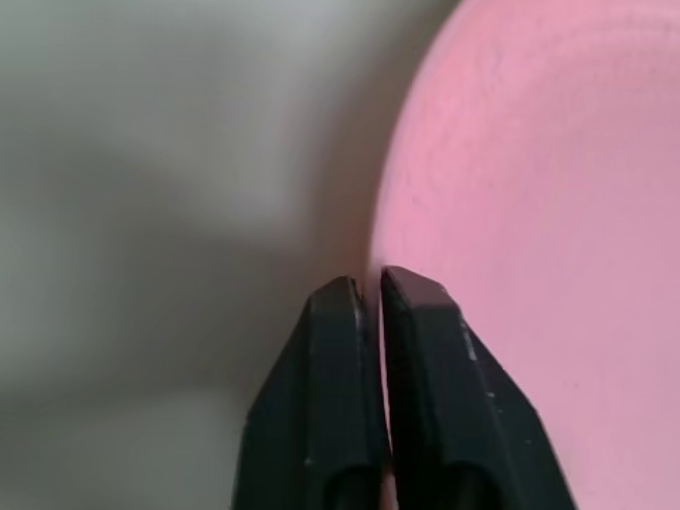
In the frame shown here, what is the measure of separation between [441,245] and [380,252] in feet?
0.063

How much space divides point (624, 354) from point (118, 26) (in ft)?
0.444

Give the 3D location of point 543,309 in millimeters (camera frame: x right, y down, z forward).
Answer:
(47, 13, 131)

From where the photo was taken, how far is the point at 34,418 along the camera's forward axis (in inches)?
3.36

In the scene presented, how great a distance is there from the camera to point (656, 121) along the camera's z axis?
15.6 centimetres

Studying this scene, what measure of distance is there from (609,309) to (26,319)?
0.127m

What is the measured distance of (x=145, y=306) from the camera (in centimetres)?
9.8

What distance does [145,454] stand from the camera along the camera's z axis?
0.090m

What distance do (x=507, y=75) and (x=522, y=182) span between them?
0.082ft

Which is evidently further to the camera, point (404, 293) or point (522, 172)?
point (522, 172)

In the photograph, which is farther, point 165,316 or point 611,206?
point 611,206

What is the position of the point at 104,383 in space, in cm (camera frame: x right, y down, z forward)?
(-3.9, 2.1, 9.1)

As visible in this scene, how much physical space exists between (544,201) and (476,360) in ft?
0.252

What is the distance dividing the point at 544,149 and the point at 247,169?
73 mm

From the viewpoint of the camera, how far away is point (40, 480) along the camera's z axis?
83 mm

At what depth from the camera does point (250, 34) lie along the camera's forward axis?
4.77 inches

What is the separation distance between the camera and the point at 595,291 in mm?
138

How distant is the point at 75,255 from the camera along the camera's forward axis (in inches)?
3.74

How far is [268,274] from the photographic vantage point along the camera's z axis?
10.9cm

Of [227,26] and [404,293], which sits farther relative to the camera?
[227,26]

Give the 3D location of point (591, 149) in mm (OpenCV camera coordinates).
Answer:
(64, -27, 145)
